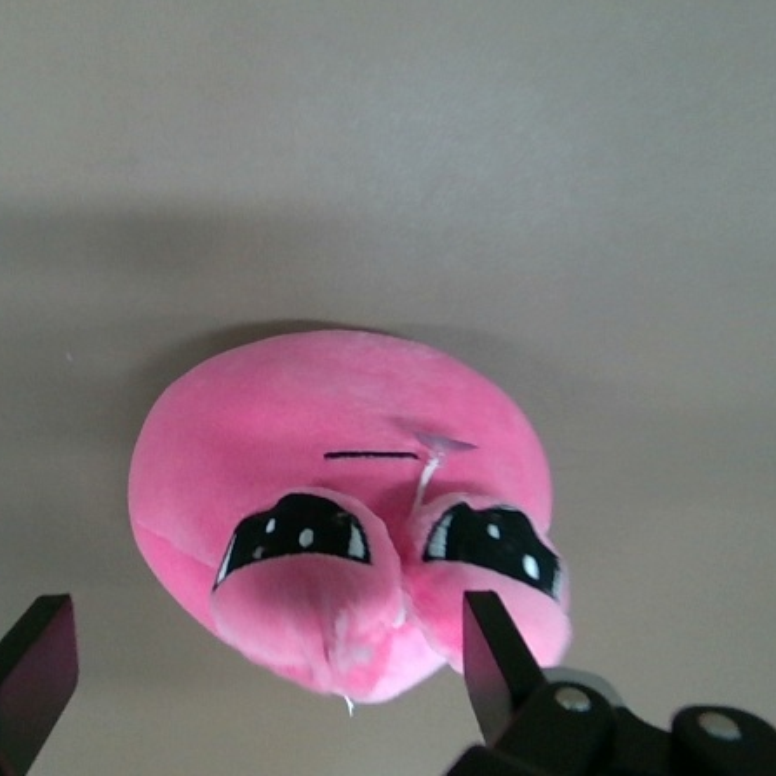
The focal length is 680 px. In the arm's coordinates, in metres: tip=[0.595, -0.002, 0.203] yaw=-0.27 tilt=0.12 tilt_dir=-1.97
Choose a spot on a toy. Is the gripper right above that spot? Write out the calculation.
Toy: at (331, 481)
Going straight down, the gripper lands at: (278, 531)
Gap right in the picture ≈ 0.017 m
Gap up in the picture ≈ 0.002 m
Picture right, in the arm's axes = (cos(yaw), sin(yaw)) = (cos(-0.27), sin(-0.27)) = (0.964, -0.267)
Picture up, in the arm's axes = (-sin(yaw), cos(yaw)) = (0.267, 0.964)
Move = gap right × picture right + gap up × picture up = 0.017 × (0.964, -0.267) + 0.002 × (0.267, 0.964) = (0.017, -0.003) m
Target = tip + move = (0.595, -0.002) + (0.017, -0.003) = (0.612, -0.005) m
Length of the move = √(0.017² + (-0.003)²) = 0.017 m
Lined up (within 0.02 m)? 0.017 < 0.02, so yes
